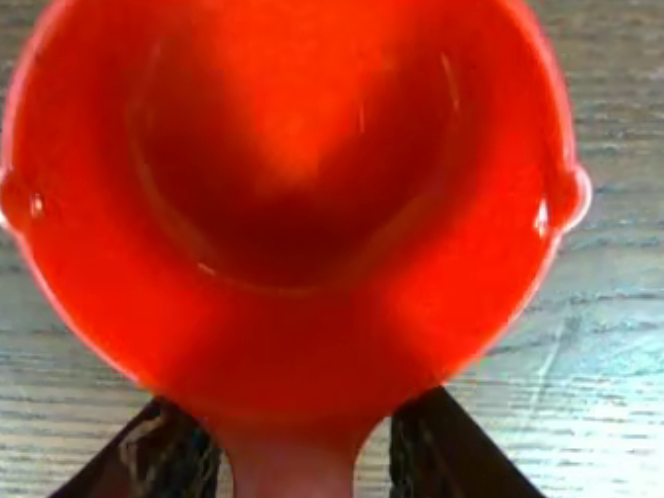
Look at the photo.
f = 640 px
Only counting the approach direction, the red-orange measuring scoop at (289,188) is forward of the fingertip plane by 1.2 cm.
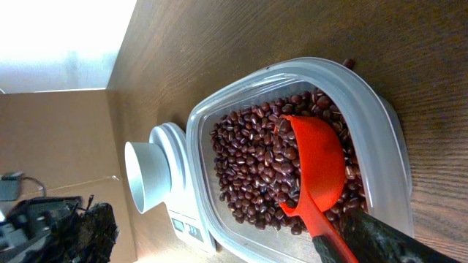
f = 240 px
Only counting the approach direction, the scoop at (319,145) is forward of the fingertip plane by 3.6 cm.
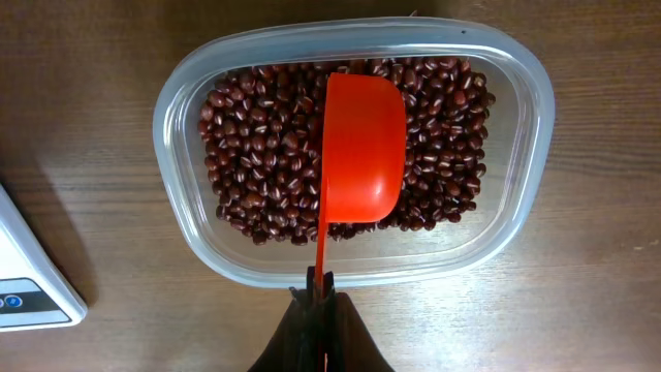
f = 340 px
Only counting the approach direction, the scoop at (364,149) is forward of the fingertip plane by 4.4 cm.
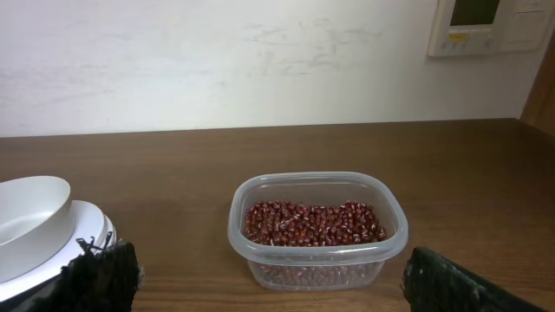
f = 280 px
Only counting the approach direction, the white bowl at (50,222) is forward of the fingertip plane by 13.2 cm.
